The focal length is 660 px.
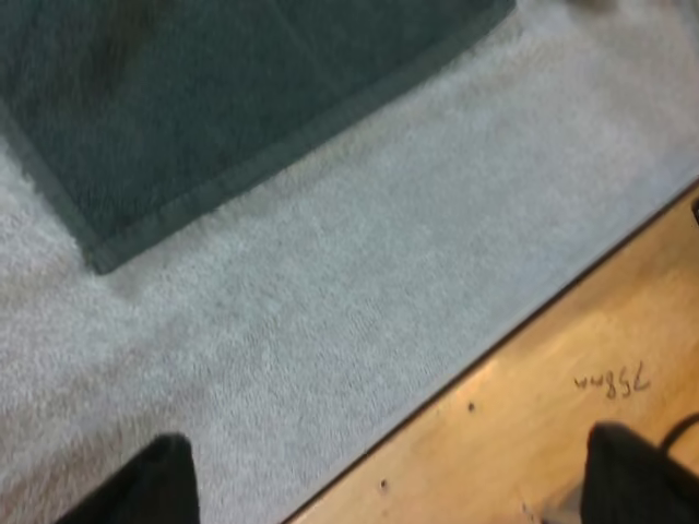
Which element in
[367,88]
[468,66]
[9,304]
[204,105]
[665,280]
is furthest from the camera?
[665,280]

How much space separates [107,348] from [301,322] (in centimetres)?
8.8

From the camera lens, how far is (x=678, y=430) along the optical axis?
1.433ft

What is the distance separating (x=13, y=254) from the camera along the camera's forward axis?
26.2 cm

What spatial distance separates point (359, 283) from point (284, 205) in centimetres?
5.5

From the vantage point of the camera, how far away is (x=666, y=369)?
441 mm

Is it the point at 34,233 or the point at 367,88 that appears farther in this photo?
the point at 367,88

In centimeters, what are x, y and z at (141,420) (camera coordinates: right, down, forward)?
(-9.2, 6.1, 27.9)

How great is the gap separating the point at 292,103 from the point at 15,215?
0.13 metres

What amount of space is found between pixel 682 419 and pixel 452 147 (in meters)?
0.24

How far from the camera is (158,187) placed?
0.29 meters

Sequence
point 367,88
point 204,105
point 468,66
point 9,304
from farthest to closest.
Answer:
1. point 468,66
2. point 367,88
3. point 204,105
4. point 9,304

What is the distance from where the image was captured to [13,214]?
0.26 meters

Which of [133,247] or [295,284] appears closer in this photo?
[133,247]

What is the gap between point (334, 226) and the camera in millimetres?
333

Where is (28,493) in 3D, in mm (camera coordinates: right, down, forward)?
(-128, 84, 256)

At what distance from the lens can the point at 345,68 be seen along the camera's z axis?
13.47 inches

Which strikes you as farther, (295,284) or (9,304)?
(295,284)

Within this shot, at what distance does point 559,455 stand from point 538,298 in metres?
0.09

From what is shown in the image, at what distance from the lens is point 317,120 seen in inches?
13.02

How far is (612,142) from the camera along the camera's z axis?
17.43 inches

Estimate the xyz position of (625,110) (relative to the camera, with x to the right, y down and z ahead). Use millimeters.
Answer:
(176, -110, 452)

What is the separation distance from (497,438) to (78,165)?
249mm
